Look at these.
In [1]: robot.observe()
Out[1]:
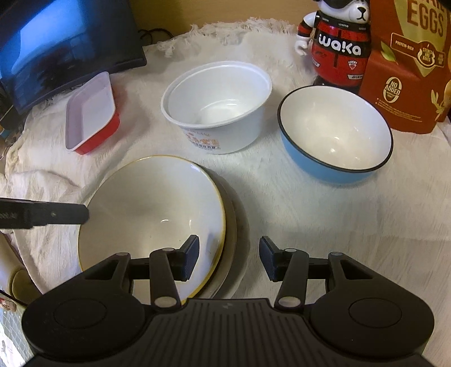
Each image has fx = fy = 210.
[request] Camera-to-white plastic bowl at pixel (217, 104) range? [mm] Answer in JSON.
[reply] {"result_mm": 342}
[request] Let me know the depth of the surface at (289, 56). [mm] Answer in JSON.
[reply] {"result_mm": 326}
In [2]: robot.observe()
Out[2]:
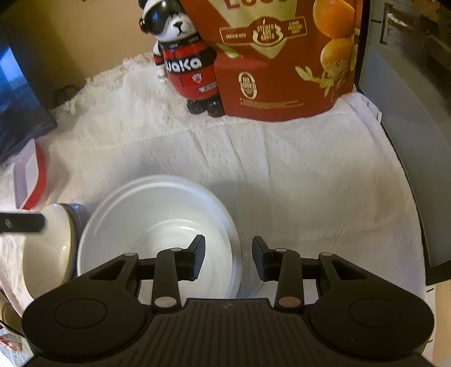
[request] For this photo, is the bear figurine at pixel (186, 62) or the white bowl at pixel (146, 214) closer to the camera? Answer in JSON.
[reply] {"result": "white bowl"}
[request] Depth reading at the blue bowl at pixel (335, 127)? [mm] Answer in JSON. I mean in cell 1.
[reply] {"result_mm": 260}
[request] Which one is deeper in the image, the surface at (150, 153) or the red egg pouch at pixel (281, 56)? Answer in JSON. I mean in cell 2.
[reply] {"result": "surface at (150, 153)"}
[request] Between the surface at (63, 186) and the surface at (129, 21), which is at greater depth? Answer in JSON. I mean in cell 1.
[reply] {"result": "surface at (63, 186)"}
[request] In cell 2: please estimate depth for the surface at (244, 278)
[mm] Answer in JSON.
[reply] {"result_mm": 221}
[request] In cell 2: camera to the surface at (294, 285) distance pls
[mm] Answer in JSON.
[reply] {"result_mm": 65}
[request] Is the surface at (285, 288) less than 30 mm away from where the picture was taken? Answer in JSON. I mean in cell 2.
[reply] {"result": false}
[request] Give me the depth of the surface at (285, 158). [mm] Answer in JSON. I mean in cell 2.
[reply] {"result_mm": 291}
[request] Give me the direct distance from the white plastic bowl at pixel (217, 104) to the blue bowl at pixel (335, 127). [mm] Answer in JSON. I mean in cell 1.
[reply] {"result_mm": 196}
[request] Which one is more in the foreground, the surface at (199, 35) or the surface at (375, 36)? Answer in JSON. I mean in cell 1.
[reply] {"result": "surface at (375, 36)"}
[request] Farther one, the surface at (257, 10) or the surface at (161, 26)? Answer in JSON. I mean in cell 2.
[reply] {"result": "surface at (161, 26)"}
